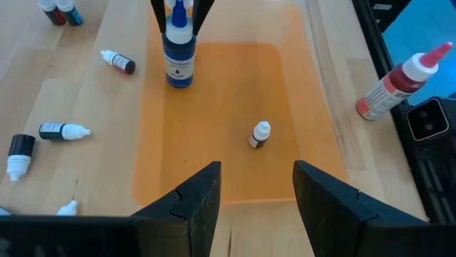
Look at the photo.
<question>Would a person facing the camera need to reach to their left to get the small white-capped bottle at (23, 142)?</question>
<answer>no</answer>
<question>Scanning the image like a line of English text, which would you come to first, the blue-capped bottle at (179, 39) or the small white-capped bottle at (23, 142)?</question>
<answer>the small white-capped bottle</answer>
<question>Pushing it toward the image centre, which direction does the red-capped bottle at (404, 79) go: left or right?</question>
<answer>left</answer>
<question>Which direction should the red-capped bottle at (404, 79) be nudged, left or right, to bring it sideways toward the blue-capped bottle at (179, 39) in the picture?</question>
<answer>left</answer>
